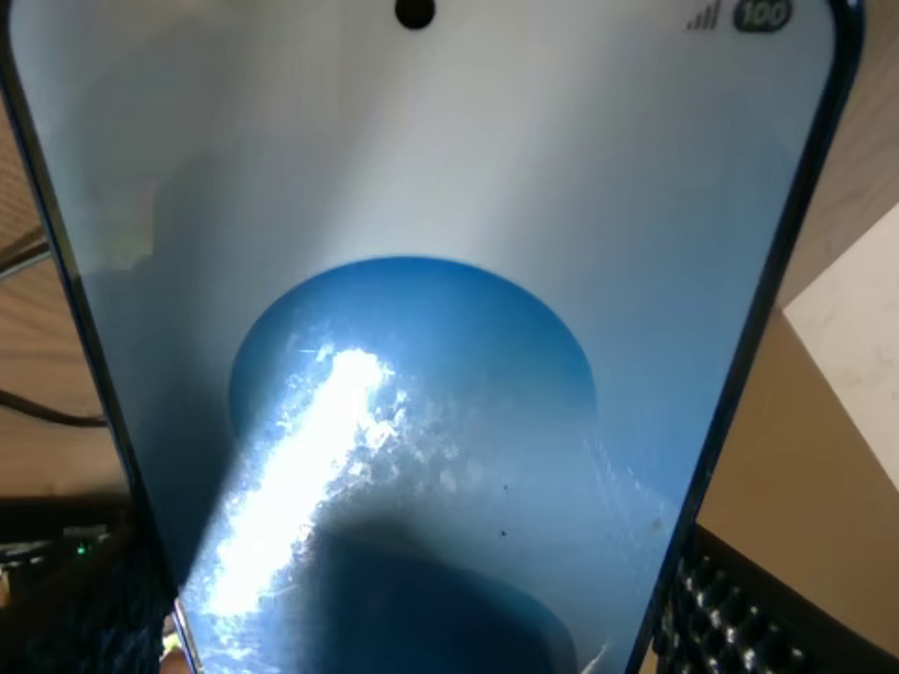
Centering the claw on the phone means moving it 0.1 inches to the right and 2.2 inches up.
